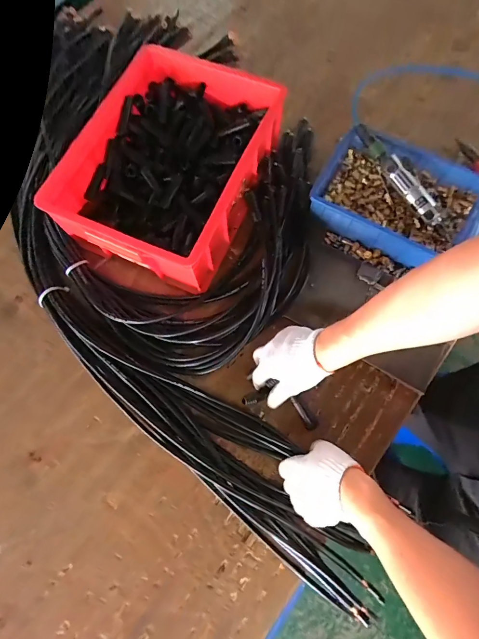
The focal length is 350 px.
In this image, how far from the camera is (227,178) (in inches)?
25.58

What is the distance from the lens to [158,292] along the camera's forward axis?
27.11 inches

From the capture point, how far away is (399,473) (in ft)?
3.430

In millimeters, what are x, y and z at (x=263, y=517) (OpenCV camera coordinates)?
(36, 300, 531)

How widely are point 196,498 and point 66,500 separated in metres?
0.211

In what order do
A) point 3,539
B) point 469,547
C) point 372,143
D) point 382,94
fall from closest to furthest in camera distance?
point 469,547 → point 3,539 → point 372,143 → point 382,94

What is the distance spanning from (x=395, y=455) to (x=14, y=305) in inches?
44.41

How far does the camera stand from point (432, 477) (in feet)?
2.905

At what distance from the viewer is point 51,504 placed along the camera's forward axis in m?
0.568

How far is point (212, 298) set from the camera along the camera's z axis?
2.195 ft

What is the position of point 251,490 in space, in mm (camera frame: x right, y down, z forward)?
(18, 266, 545)

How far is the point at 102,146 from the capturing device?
0.661 m

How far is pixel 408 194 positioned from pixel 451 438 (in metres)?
0.443

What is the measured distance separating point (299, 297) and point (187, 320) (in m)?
0.216

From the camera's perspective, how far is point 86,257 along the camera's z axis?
678 millimetres

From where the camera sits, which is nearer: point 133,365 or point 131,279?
point 133,365

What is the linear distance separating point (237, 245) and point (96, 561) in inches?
23.27

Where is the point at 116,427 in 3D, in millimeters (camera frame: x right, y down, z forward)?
(-212, 185, 603)

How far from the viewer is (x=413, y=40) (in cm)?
94.4

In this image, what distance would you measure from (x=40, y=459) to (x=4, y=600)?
0.646 feet

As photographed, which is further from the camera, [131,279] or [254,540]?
[131,279]

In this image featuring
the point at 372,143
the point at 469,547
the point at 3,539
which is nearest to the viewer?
the point at 469,547

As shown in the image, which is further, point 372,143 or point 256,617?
point 372,143
